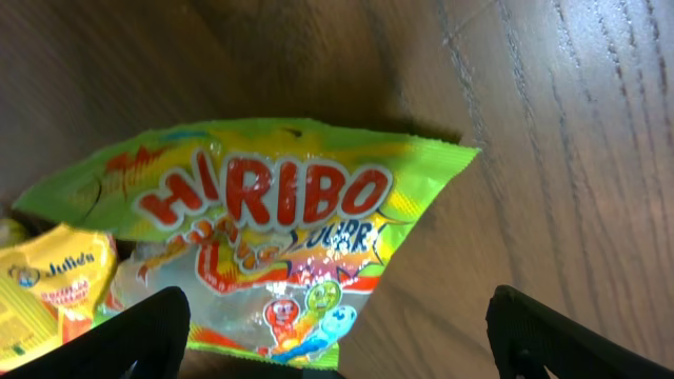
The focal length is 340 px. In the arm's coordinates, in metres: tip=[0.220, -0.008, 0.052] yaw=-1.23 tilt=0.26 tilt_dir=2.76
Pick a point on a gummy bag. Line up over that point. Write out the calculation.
Gummy bag: at (277, 203)
Spot straight below the gripper: (356, 204)
Gap right in the image ~ -0.027 m
Gap up in the image ~ 0.007 m
Image right, in the arm's axes = (cos(yaw), sin(yaw)) = (cos(-1.23), sin(-1.23)) = (0.334, -0.942)
Image up, in the arm's axes = (-sin(yaw), cos(yaw)) = (0.942, 0.334)
Move = gap right * image right + gap up * image up = -0.027 * (0.334, -0.942) + 0.007 * (0.942, 0.334) = (-0.002, 0.028) m
Goal = tip + move = (0.220, -0.008) + (-0.002, 0.028) = (0.218, 0.020) m
Length of the move = sqrt((-0.002)**2 + 0.028**2) = 0.028 m
Already lined up (within 0.02 m)? 0.028 >= 0.02, so no
